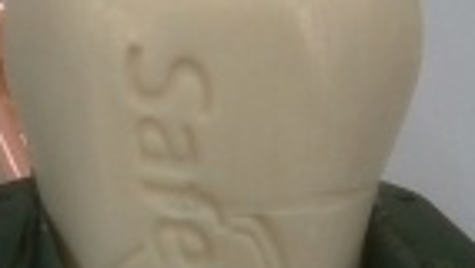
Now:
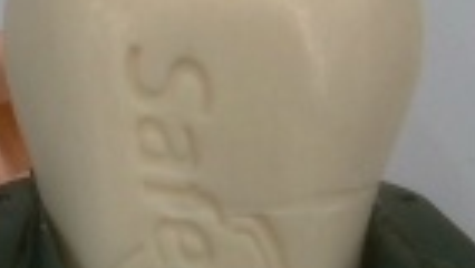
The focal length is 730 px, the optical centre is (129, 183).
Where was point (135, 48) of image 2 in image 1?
moved
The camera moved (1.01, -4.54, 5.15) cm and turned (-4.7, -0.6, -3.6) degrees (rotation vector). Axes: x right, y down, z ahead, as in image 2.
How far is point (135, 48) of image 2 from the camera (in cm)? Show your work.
Match in image 1: it moved, so can't triangulate
Depth by eye ≈ 8.0 cm
